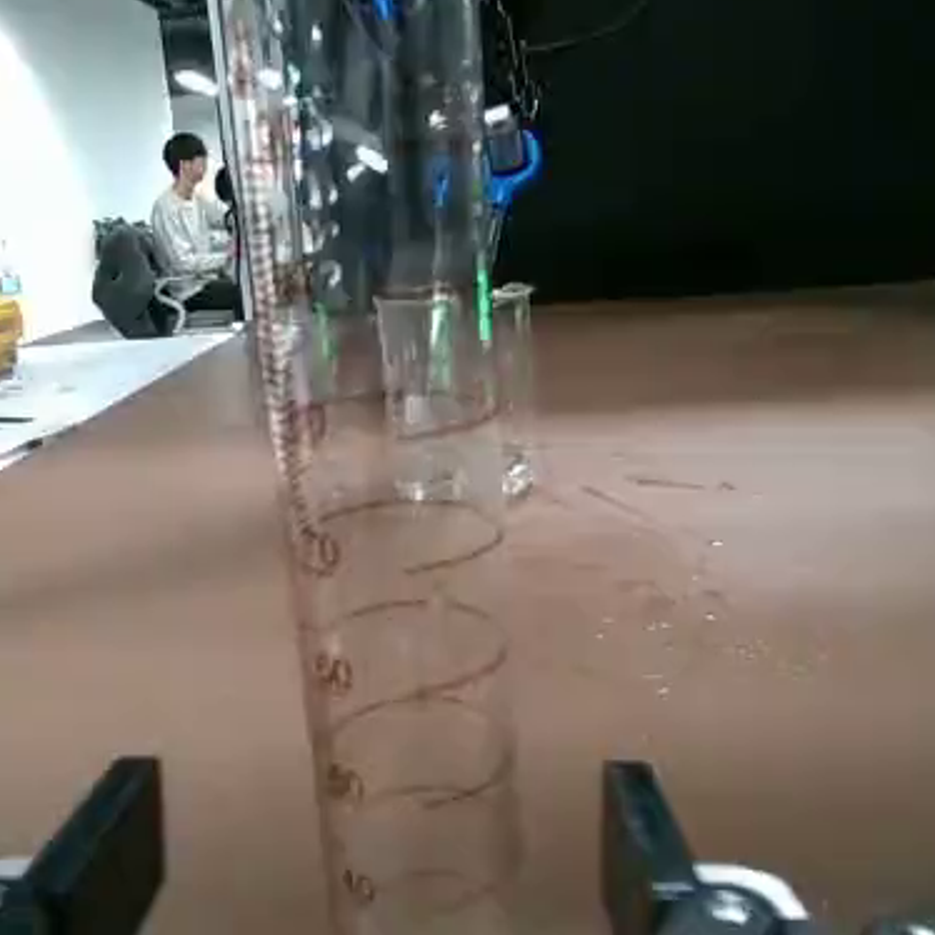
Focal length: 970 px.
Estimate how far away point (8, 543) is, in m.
0.574
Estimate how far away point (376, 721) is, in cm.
13.5
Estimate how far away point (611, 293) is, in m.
1.498
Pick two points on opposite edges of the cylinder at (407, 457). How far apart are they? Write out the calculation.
True span ~ 2.9 cm
Edge pixels: (279, 463), (501, 453)
Span in pixels = sqrt((501 - 279)**2 + (463 - 453)**2) = 222 px
